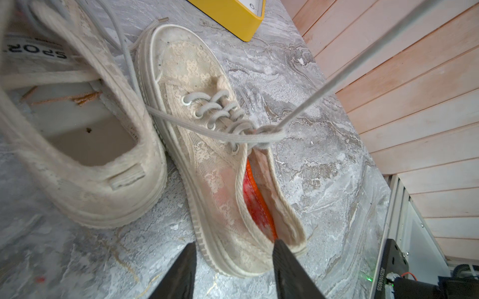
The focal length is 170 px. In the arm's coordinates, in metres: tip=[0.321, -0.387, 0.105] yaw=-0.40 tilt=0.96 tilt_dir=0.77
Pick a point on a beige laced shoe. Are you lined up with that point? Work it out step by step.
Beige laced shoe: at (185, 85)
Going straight down, the gripper lands at: (193, 239)
Offset right in the picture ≈ -0.032 m
Offset up in the picture ≈ 0.123 m
Picture right, in the arm's axes = (cos(yaw), sin(yaw)) = (cos(-0.40), sin(-0.40)) = (0.921, -0.389)
Picture up, in the arm's axes = (-sin(yaw), cos(yaw)) = (0.389, 0.921)
Move = offset right · picture right + offset up · picture up = -0.032 · (0.921, -0.389) + 0.123 · (0.389, 0.921) = (0.018, 0.126) m
Goal = tip + move = (0.321, -0.387) + (0.018, 0.126) = (0.339, -0.261) m
Length of the move = √(0.018² + 0.126²) = 0.127 m
Lined up (within 0.02 m)? 0.127 ≥ 0.02, so no
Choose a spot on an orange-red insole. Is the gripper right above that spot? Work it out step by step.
Orange-red insole: at (258, 210)
Going straight down, the gripper lands at: (193, 239)
Offset right in the picture ≈ 0.040 m
Offset up in the picture ≈ 0.023 m
Picture right, in the arm's axes = (cos(yaw), sin(yaw)) = (cos(-0.40), sin(-0.40)) = (0.921, -0.389)
Picture up, in the arm's axes = (-sin(yaw), cos(yaw)) = (0.389, 0.921)
Move = offset right · picture right + offset up · picture up = 0.040 · (0.921, -0.389) + 0.023 · (0.389, 0.921) = (0.046, 0.006) m
Goal = tip + move = (0.321, -0.387) + (0.046, 0.006) = (0.367, -0.381) m
Length of the move = √(0.046² + 0.006²) = 0.046 m
Lined up (within 0.02 m)? 0.046 ≥ 0.02, so no
